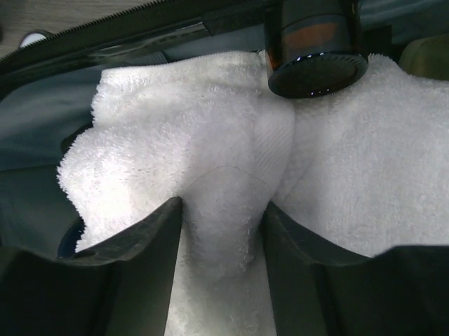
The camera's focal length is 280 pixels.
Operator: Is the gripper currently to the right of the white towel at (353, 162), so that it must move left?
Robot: no
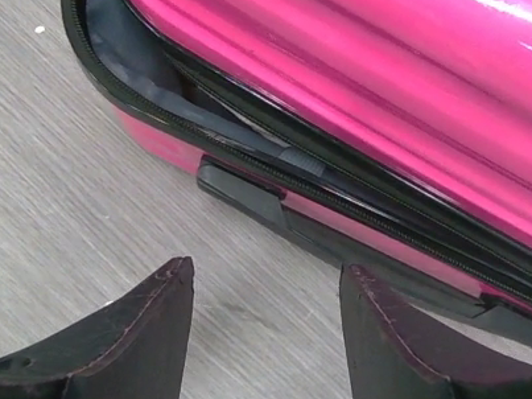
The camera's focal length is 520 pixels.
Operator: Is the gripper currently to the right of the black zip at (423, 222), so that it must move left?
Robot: no
